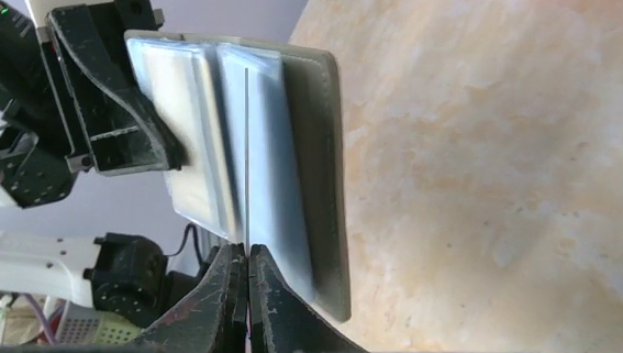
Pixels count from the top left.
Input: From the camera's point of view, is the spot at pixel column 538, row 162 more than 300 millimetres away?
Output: No
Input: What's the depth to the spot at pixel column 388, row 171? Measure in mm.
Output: Its depth is about 351 millimetres.
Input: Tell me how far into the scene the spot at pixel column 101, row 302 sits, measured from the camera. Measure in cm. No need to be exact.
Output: Close to 49 centimetres.
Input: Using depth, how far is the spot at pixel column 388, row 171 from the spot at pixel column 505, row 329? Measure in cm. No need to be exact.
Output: I get 15 centimetres.
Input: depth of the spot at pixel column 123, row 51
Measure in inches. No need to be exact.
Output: I'd say 11 inches.
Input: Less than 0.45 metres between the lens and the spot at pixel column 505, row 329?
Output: Yes
